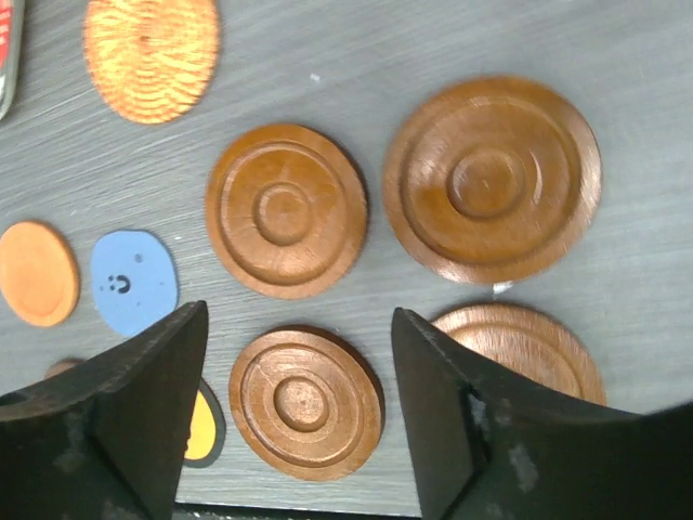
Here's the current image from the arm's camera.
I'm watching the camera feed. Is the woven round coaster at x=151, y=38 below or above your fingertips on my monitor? In the frame, the woven round coaster at x=151, y=38 is above the fingertips.
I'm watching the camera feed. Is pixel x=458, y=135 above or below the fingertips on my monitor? Pixel x=458, y=135 appears above the fingertips in the image.
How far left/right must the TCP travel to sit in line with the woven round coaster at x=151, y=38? 10.0 centimeters to the left, roughly.
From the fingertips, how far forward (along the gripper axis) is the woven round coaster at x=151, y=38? About 22.8 centimeters, forward only.
